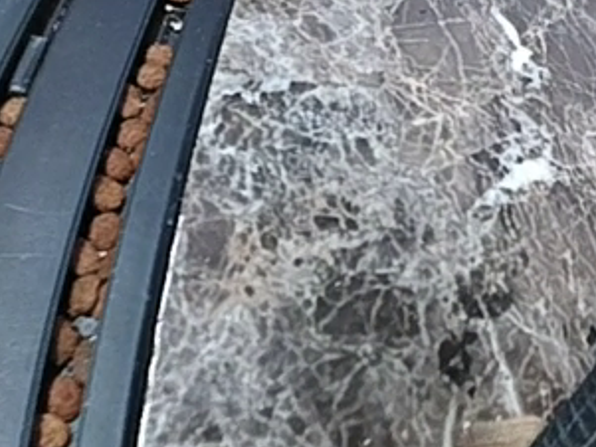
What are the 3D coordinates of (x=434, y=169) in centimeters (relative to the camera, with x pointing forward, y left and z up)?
(16.1, -3.3, 1.3)

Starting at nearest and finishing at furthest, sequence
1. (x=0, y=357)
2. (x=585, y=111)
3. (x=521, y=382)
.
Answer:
(x=0, y=357) → (x=521, y=382) → (x=585, y=111)

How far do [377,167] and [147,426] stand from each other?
0.078m

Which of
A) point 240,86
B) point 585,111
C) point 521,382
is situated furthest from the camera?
point 585,111

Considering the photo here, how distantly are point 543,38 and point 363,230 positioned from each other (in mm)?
100

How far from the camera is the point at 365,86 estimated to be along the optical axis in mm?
169

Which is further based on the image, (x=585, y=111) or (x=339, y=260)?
(x=585, y=111)

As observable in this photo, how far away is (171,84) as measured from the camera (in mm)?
156

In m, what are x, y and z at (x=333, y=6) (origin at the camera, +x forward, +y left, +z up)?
(0.182, -0.009, 0.060)

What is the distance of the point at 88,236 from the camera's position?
138 mm

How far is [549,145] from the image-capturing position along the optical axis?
17.5 centimetres

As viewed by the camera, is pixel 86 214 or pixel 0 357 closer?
pixel 0 357

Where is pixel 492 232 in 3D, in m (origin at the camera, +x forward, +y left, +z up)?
(0.155, -0.046, -0.002)

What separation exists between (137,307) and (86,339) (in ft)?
0.039

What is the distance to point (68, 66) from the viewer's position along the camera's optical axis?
152 millimetres

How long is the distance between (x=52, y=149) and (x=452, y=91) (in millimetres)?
102

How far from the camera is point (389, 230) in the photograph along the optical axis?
0.149 metres

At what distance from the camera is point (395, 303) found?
14.0 cm

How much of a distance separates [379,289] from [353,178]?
1.09 inches

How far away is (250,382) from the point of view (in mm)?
125

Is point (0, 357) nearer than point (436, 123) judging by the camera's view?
Yes

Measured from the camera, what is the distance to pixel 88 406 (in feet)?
0.383

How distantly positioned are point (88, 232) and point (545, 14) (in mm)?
157
